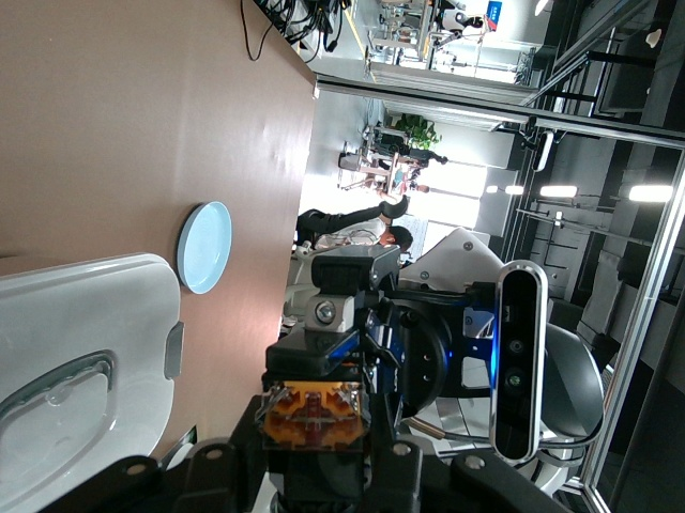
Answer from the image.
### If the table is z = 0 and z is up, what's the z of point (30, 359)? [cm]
Its height is 15.1 cm.

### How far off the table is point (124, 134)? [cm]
Its height is 0.0 cm.

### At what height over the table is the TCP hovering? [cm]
I'd estimate 37.4 cm.

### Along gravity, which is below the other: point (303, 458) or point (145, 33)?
It's point (145, 33).

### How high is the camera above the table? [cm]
The camera is at 39.3 cm.

